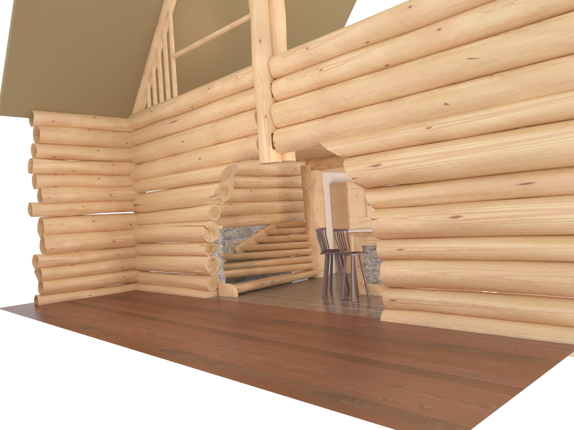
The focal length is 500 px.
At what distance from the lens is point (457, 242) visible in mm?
6448

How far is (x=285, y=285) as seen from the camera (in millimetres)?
11563

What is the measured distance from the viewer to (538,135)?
5.63m

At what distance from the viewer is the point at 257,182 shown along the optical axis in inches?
519

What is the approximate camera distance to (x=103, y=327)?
8085 mm

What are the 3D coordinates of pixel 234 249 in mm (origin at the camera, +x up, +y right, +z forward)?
(-880, -1353, 12695)

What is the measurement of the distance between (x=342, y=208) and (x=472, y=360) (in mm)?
8225

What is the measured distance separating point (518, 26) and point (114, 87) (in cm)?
923

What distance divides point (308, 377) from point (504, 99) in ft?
13.0

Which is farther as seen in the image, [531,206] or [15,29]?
[15,29]

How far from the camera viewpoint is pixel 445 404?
4014 millimetres

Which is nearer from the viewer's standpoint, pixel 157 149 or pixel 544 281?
pixel 544 281

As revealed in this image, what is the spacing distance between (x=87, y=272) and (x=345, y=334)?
7.67m

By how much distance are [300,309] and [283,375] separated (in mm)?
3473

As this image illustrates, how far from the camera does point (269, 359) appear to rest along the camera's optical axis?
18.4 feet

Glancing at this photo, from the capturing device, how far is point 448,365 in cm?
498

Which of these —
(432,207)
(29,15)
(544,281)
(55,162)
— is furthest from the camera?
(55,162)

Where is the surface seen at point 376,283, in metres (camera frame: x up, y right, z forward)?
(-1.31, 1.71, 9.50)

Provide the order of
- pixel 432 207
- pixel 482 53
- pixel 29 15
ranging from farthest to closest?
pixel 29 15, pixel 432 207, pixel 482 53

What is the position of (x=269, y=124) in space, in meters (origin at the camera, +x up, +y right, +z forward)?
(1.63, -0.32, 8.88)

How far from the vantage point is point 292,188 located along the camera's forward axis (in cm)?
1421

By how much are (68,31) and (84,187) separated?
3526 mm
